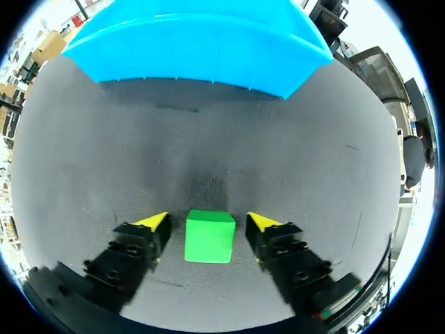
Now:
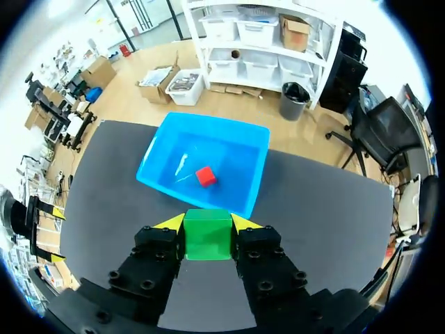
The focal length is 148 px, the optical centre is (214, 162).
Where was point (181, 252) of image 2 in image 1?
on the gripper
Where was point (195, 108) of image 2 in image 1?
hidden
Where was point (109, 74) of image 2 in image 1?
[60, 47]
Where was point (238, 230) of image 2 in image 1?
on the gripper
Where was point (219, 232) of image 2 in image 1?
moved
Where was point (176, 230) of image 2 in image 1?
on the gripper
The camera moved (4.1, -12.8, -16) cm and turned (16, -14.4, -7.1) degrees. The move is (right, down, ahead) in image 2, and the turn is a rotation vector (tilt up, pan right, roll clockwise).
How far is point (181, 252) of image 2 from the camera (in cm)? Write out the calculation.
Match in image 1: it moves with the camera, so can't triangulate
Estimated depth ≈ 8.4 cm
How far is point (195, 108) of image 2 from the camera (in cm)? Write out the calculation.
Match in image 1: hidden, so can't triangulate
Estimated depth ≈ 134.0 cm
